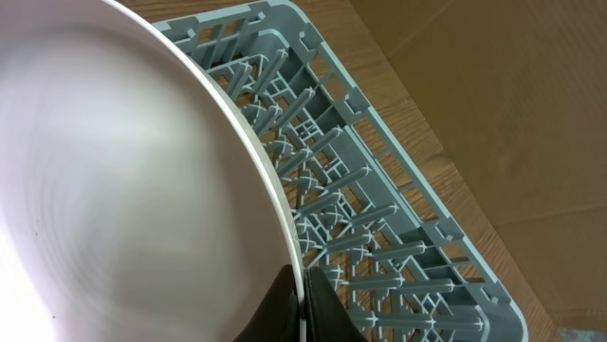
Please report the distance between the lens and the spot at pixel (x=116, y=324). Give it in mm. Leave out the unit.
126

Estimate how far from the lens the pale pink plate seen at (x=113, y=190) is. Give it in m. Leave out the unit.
0.116

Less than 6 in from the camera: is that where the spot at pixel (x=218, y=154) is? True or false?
true

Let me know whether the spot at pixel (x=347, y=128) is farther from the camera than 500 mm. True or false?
false

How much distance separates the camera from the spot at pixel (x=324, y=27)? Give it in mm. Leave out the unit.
538

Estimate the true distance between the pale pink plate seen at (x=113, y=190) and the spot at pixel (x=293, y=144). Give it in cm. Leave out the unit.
29.2

